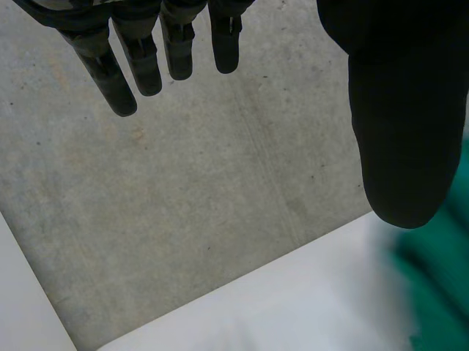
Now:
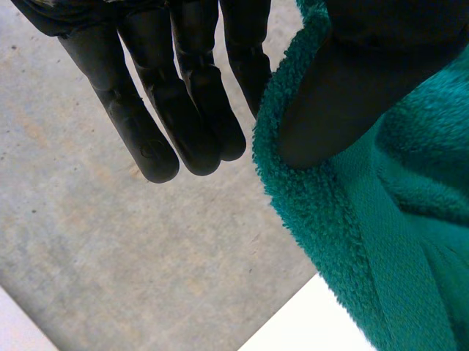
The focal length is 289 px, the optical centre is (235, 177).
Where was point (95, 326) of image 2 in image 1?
[65, 255]
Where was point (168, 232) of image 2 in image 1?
[150, 197]
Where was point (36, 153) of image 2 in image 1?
[54, 92]
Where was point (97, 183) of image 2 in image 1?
[101, 137]
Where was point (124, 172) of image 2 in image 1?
[128, 134]
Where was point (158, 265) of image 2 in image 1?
[133, 222]
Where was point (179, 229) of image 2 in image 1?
[160, 197]
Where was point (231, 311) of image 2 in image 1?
[183, 276]
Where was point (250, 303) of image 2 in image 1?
[200, 274]
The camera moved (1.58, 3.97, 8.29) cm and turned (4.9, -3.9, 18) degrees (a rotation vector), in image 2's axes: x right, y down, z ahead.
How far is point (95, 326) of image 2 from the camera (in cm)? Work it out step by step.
Match in image 1: (65, 255)
Lens distortion: small
With the camera's turn undone = (65, 255) rotated by (-4.9, 3.9, -18) degrees = (121, 325)
Disparity in x = 121 − 95 = 26 px
Pixels from centre = 121 − 235 = -114 px
Depth = (focal length × move right − pixels from centre × move ahead) / disparity = (289 × 1.58 − (-114) × 8.29) / 26 = (456.62 − (-945.06)) / 26 = 1401.68 / 26 = 53.9 cm
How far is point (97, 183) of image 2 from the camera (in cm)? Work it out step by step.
Match in image 1: (101, 137)
Lens distortion: small
With the camera's turn undone = (101, 137) rotated by (-4.9, 3.9, -18) degrees = (122, 201)
Disparity in x = 122 − 97 = 25 px
Pixels from centre = 122 − 235 = -113 px
Depth = (focal length × move right − pixels from centre × move ahead) / disparity = (289 × 1.58 − (-113) × 8.29) / 25 = (456.62 − (-936.77)) / 25 = 1393.39 / 25 = 55.7 cm
